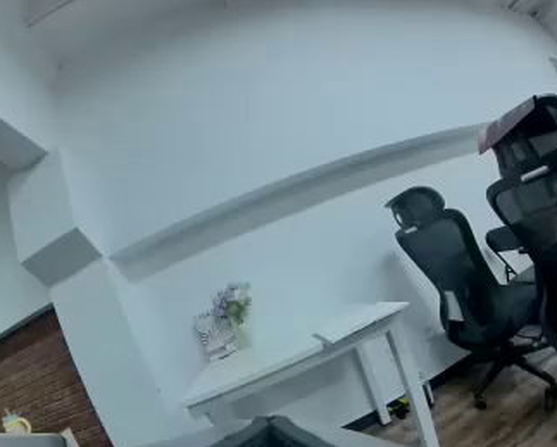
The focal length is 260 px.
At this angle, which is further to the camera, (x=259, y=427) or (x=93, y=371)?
(x=93, y=371)

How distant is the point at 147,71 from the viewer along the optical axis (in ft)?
5.149

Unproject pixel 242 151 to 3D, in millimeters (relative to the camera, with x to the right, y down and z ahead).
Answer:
(-190, -392, 1416)

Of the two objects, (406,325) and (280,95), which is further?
(280,95)

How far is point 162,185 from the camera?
4.393ft

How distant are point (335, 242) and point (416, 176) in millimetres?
733

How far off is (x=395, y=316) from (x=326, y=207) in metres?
0.848

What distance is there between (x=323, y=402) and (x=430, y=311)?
2.805 feet

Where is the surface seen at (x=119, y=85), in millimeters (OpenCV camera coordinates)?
(-1007, -954, 1533)

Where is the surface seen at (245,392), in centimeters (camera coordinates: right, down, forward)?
(-10.4, 53.0, 70.2)

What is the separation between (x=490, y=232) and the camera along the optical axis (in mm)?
1516

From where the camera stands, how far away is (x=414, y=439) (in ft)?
3.089

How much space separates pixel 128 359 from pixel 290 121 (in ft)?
5.048

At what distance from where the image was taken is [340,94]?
158.7 cm

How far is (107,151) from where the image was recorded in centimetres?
138.9

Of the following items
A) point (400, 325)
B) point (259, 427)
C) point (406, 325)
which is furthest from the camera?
point (406, 325)

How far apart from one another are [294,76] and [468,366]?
2158 mm

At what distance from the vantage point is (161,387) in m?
1.042

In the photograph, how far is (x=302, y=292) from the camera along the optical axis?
54.41 inches

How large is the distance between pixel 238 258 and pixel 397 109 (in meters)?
1.354

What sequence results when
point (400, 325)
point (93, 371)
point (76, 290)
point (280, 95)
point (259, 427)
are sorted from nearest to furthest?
point (259, 427) < point (400, 325) < point (93, 371) < point (76, 290) < point (280, 95)

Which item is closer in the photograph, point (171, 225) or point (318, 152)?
point (171, 225)

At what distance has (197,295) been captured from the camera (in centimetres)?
133.8
